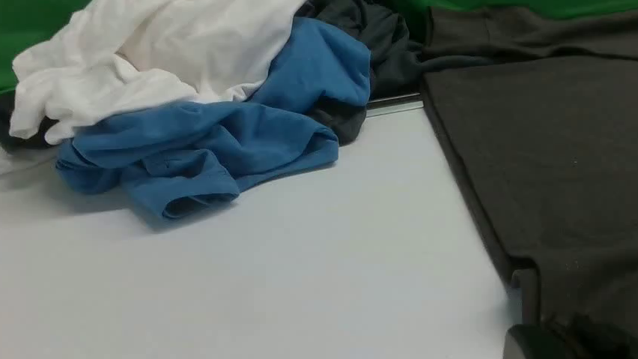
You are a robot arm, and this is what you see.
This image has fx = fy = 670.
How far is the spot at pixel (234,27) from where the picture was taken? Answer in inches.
About 19.9in

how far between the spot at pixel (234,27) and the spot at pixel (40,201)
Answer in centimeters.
About 18.9cm

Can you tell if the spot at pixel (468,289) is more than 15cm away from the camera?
Yep

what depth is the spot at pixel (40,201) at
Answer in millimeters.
About 483mm

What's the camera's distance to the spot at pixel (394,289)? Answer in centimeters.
About 35.8cm

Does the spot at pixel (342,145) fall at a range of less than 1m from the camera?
Yep

